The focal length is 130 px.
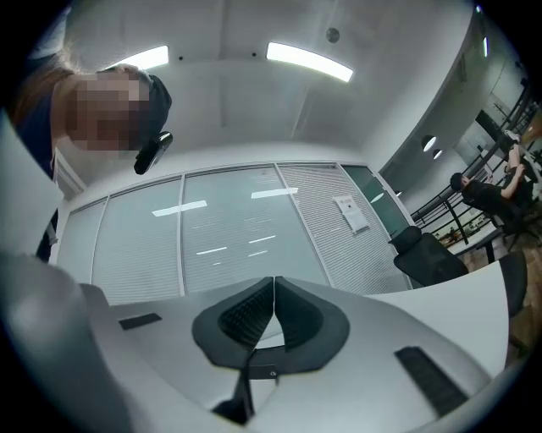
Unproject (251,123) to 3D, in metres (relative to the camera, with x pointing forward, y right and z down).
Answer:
(2.058, -0.415, -1.699)

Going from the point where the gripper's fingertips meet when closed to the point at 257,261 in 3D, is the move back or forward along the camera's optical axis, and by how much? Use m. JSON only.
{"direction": "forward", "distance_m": 0.846}

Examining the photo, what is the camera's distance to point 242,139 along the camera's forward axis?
1818 millimetres

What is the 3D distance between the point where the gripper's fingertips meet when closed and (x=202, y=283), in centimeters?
95.7

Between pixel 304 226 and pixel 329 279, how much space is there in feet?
1.716

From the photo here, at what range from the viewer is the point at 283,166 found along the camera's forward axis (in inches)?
63.82

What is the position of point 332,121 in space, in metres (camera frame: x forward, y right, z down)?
(2.252, 1.247, -2.029)

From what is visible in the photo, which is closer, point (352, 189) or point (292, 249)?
point (292, 249)

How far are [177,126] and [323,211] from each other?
2.557 meters

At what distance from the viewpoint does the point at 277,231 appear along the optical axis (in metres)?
1.118

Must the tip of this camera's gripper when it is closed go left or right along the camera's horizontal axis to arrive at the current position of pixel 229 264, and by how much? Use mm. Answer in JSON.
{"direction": "left", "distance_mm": 334}

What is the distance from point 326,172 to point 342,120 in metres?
1.740

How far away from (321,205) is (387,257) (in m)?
1.024

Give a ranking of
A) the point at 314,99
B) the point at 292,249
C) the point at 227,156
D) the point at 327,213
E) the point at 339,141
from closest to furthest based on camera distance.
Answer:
the point at 292,249 < the point at 327,213 < the point at 227,156 < the point at 314,99 < the point at 339,141

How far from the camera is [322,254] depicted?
1069 millimetres

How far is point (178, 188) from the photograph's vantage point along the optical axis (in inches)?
45.15

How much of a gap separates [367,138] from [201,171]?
3.076 m

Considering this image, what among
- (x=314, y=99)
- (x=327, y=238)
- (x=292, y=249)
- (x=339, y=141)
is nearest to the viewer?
(x=292, y=249)

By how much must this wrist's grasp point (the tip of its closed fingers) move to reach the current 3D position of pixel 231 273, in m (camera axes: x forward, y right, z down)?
(0.763, -0.308, 0.376)

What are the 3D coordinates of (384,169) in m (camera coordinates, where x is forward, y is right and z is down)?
(2.075, 2.280, -0.949)

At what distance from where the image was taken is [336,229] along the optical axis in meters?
1.247

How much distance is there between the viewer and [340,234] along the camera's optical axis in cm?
122.3

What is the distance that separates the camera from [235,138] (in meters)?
1.802

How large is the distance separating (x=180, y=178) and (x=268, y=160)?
1.101 m

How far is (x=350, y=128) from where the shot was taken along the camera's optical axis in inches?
91.69

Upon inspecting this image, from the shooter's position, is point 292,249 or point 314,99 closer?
point 292,249

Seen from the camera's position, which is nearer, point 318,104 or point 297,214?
point 297,214
